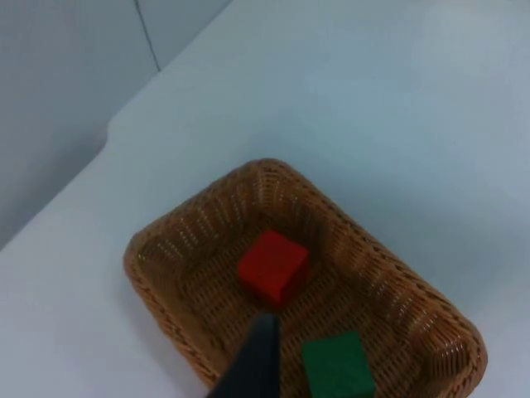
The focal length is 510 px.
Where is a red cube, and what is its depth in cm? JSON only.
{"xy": [273, 267], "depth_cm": 46.2}
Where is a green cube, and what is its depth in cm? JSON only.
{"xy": [335, 365], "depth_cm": 40.6}
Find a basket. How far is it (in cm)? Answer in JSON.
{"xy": [166, 274], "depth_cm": 50.9}
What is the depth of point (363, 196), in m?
0.574
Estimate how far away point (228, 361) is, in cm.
46.0
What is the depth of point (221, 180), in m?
0.522
